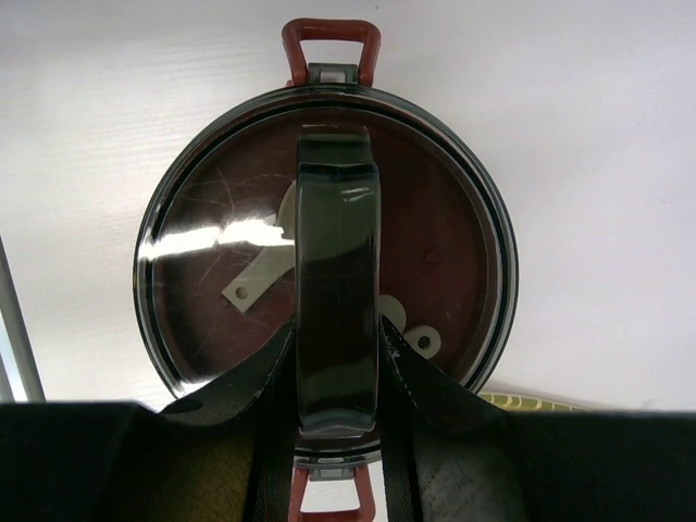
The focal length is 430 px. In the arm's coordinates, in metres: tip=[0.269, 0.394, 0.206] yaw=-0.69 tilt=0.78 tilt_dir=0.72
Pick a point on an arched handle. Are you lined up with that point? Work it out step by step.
Arched handle: pixel (298, 29)
Going straight down, the gripper lands at: (337, 322)
Gap right in the picture ~ -0.011 m
Gap up in the picture ~ 0.106 m
Picture right, in the arm's axes = (cos(yaw), sin(yaw)) = (cos(-0.69), sin(-0.69)) = (0.771, -0.637)
Picture up, in the arm's axes = (-sin(yaw), cos(yaw)) = (0.637, 0.771)
Move = gap right * picture right + gap up * picture up = -0.011 * (0.771, -0.637) + 0.106 * (0.637, 0.771) = (0.059, 0.089) m
Target = tip + move = (0.269, 0.394) + (0.059, 0.089) = (0.328, 0.483) m
Length of the move = sqrt(0.059**2 + 0.089**2) = 0.107 m
Lined up (within 0.02 m)? 0.107 >= 0.02, so no
